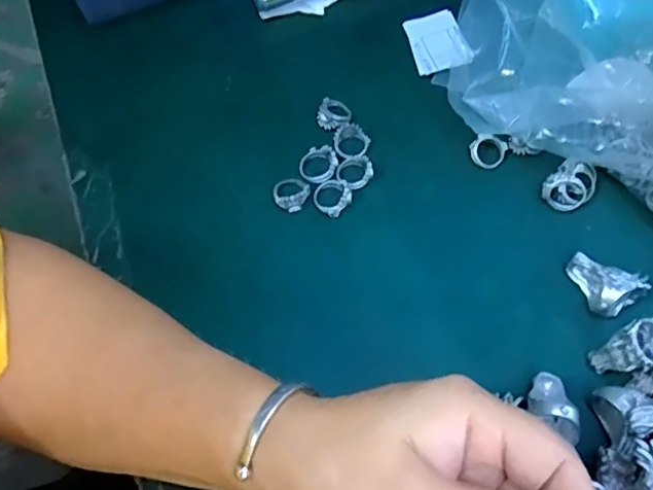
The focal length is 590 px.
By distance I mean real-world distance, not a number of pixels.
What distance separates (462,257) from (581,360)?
0.266 ft

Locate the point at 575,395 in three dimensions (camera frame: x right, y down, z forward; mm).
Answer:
(124, 75, 292)

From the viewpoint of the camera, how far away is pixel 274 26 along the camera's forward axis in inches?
16.90

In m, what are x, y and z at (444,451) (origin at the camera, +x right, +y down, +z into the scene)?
(0.038, 0.067, 0.191)

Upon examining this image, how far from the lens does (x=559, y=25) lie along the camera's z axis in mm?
305

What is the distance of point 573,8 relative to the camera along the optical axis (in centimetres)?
30.2

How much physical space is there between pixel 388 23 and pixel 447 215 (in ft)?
0.541

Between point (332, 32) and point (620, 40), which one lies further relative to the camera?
point (332, 32)

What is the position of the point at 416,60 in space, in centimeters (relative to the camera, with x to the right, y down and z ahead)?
(6.2, -12.6, 40.1)

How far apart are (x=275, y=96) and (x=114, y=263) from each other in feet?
0.498

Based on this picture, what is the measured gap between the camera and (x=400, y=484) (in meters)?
0.180

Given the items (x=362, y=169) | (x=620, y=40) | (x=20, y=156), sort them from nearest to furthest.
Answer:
(x=620, y=40) < (x=362, y=169) < (x=20, y=156)

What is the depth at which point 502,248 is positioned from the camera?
33.2 cm

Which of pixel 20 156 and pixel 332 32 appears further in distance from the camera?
pixel 20 156

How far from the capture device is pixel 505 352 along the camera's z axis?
0.307m

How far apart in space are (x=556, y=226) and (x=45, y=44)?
36.5cm

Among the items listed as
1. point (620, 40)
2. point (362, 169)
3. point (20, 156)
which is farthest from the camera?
point (20, 156)

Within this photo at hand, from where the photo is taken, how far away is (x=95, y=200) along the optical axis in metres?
0.363

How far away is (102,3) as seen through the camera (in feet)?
1.352

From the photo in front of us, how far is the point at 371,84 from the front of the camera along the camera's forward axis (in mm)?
403

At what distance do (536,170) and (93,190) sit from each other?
271mm

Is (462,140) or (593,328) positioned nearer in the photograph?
(593,328)
